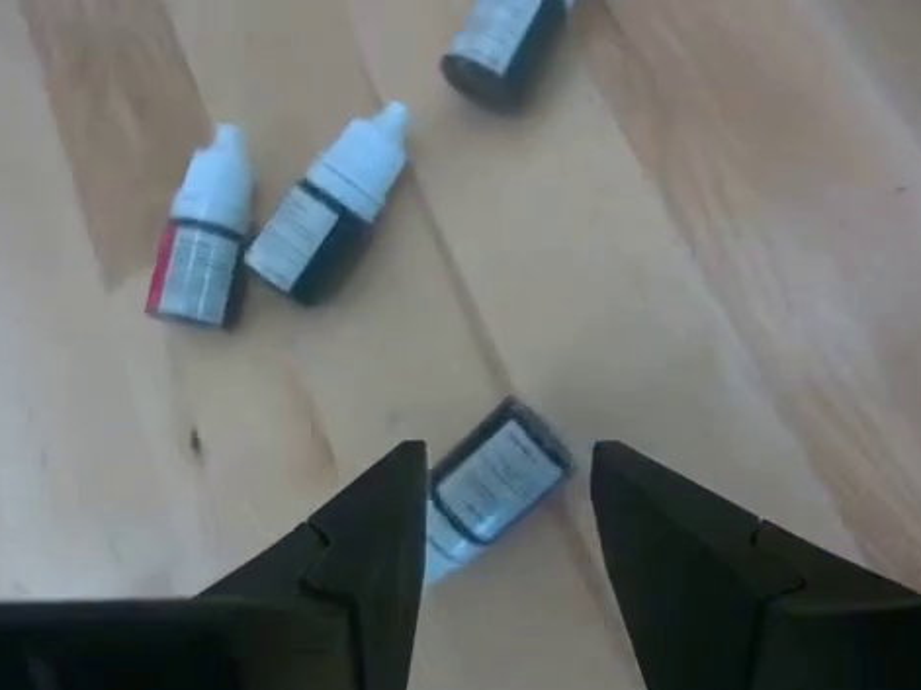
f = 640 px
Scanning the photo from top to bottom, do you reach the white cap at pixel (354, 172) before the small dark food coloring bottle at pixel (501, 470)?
yes
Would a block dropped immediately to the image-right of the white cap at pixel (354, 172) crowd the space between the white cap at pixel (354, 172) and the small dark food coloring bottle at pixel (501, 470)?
yes
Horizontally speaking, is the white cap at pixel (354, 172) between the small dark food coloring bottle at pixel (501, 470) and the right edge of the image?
no
